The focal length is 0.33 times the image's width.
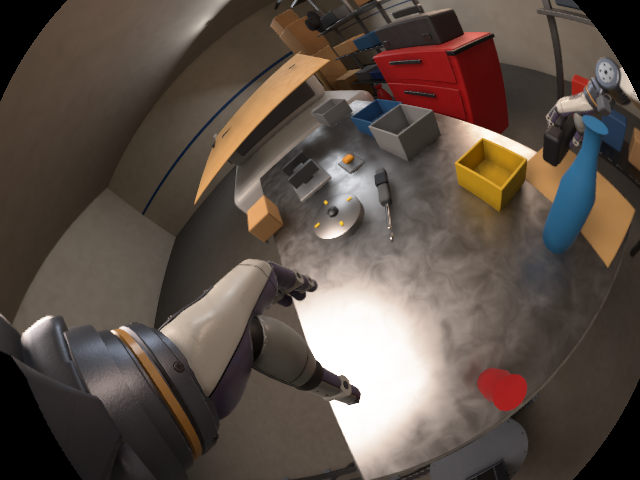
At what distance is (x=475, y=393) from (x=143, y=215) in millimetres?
8972

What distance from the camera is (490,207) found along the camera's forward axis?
393 mm

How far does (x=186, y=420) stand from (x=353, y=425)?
1.522 ft

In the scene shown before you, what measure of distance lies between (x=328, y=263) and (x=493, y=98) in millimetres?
1560

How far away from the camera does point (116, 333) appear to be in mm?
42

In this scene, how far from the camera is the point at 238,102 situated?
508.4 cm

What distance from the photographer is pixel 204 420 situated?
4.1 centimetres

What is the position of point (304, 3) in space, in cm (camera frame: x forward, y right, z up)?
(345.3, -47.6, 726.5)

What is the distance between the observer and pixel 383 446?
0.262 m

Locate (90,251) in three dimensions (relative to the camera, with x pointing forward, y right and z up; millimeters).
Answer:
(3202, -6186, -310)

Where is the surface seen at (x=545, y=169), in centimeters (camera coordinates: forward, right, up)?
(30.7, 61.2, 19.1)

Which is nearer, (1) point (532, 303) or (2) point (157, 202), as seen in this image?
(1) point (532, 303)

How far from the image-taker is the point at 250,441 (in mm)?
1158

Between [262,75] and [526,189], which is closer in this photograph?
[526,189]

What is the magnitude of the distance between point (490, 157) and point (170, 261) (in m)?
7.538

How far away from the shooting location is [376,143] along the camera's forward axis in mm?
799

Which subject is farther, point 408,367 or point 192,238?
point 192,238

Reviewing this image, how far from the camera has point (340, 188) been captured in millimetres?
774

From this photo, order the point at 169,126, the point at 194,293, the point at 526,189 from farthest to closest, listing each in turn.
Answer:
the point at 169,126
the point at 194,293
the point at 526,189

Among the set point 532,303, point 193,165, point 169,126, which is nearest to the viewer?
point 532,303

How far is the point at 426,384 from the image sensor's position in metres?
0.301

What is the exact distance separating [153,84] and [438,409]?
6462 mm

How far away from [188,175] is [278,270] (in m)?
7.508
